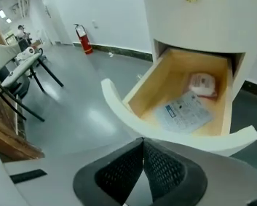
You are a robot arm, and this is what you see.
- the depth at the small pink-and-white packet seen at (203, 82)?
- 30.5 centimetres
- I'd like to know how much farther the spot at (102, 33) is than the spot at (114, 0) from where the camera is.
- 45.6 centimetres
- Could you estimate how far the spot at (122, 39) is from the camera?
- 105.0 centimetres
- Depth to the spot at (79, 32), please.
- 128.8 centimetres
- which one is more distant the spot at (151, 85) or the spot at (91, 135)
- The spot at (91, 135)
- Range to the spot at (221, 35)?
- 13.6 centimetres
- Give me the direct distance from the spot at (91, 135) to the small pink-and-white packet seen at (203, 82).
- 67.4 centimetres
